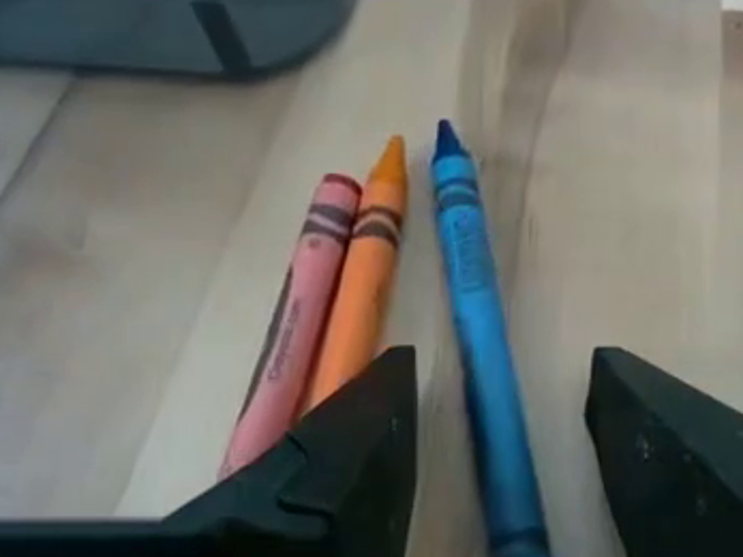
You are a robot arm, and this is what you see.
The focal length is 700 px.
Input: If this photo were printed on clear film and viewed from the front, would the blue crayon @ (517, 536) be on the left or right of the orange crayon @ (369, 262)?
[A] left [B] right
Output: [B]
Input: When pixel columns are numbered from the right, which object has the smaller column index, the blue crayon @ (517, 536) or the red crayon @ (317, 260)?
[A] the red crayon [B] the blue crayon
Output: [B]
Input: Which side of the photo, bottom or top, should a crop start from so that the blue crayon @ (517, 536) disappears before the red crayon @ (317, 260)?
[A] bottom [B] top
Output: [A]
